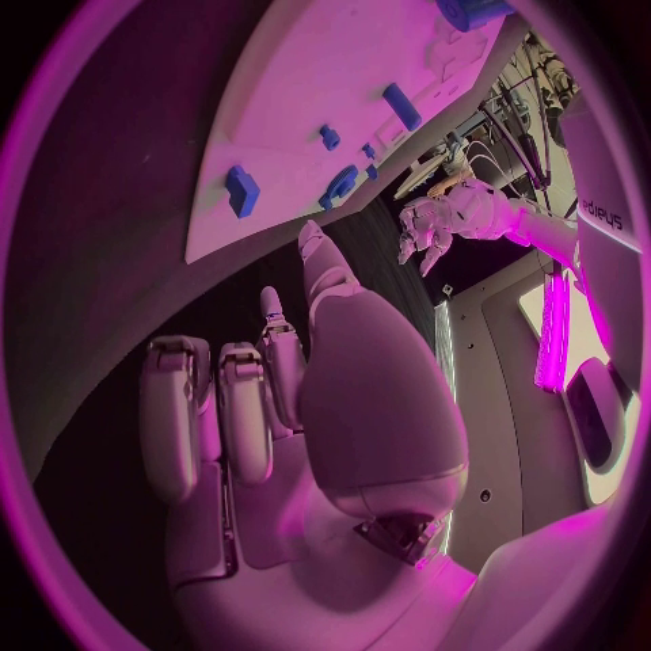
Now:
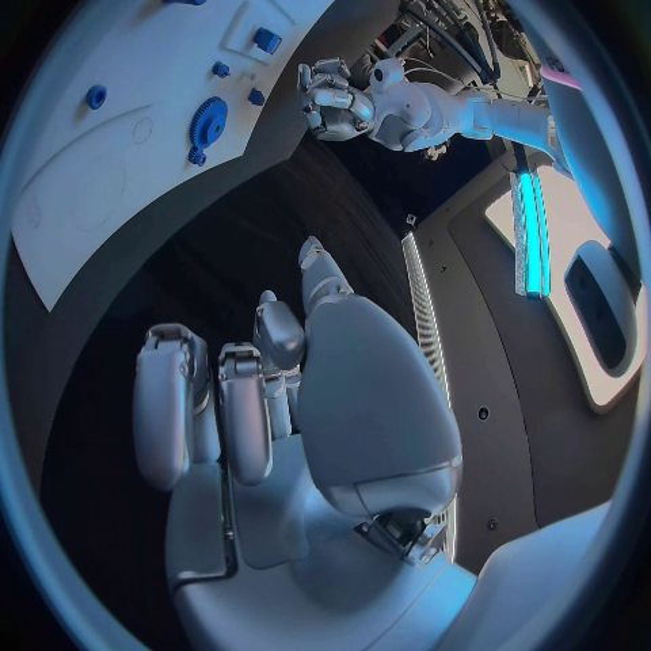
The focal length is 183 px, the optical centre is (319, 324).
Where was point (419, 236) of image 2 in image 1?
[453, 308]
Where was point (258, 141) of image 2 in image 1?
[349, 198]
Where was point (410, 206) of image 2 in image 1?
[449, 278]
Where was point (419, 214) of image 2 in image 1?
[456, 287]
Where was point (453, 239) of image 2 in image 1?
[485, 319]
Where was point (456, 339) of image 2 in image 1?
[471, 417]
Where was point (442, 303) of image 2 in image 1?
[465, 378]
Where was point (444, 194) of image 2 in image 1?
[482, 272]
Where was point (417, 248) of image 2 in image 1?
[448, 319]
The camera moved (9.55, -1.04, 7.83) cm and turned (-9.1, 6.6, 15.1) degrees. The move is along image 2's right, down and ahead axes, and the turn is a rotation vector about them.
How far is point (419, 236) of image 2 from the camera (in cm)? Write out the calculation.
Match in image 1: (453, 308)
Lens distortion: too large to triangulate
Depth by eye ≈ 234.8 cm
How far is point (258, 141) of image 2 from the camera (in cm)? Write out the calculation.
Match in image 1: (349, 198)
Lens distortion: too large to triangulate
Depth by eye ≈ 34.6 cm
